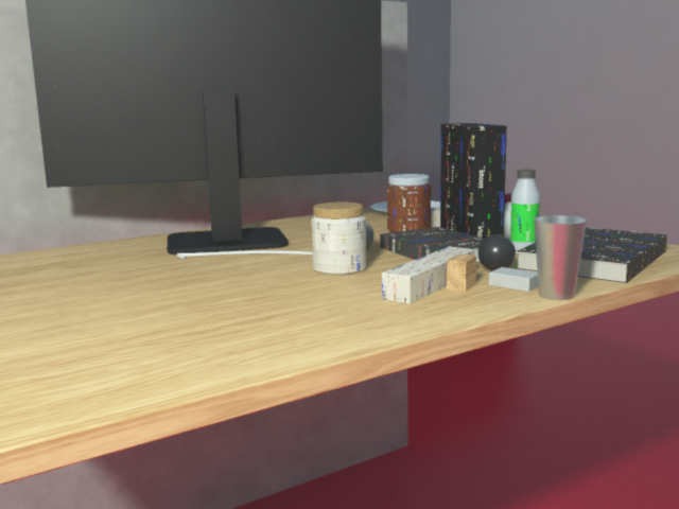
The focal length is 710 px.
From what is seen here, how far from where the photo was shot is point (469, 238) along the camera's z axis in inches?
47.62

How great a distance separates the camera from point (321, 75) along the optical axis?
51.79 inches

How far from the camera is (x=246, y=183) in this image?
1607 mm

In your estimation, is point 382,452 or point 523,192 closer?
point 523,192

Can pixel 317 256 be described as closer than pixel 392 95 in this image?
Yes

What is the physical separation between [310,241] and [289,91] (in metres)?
0.280

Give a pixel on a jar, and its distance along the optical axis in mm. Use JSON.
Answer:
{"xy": [338, 239], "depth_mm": 1060}

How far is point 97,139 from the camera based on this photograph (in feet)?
4.104

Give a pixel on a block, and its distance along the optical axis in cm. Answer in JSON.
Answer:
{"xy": [460, 273], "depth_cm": 97.2}

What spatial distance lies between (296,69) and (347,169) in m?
0.209

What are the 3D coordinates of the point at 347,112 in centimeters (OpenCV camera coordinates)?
(1.5, -26.8, 134.1)

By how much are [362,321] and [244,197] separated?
2.681ft

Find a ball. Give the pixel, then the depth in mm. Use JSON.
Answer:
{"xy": [497, 252], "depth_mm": 1052}

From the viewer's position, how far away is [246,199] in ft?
5.294

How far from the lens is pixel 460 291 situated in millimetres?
977

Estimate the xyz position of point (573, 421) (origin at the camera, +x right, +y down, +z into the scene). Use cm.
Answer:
(71.1, 50.8, 215.1)

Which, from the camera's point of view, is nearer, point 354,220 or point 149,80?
point 354,220

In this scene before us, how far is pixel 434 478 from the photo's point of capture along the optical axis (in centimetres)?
185.0

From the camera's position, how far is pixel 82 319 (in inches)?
35.14

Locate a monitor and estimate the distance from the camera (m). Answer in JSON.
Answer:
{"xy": [207, 98], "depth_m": 1.253}

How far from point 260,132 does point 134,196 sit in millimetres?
340
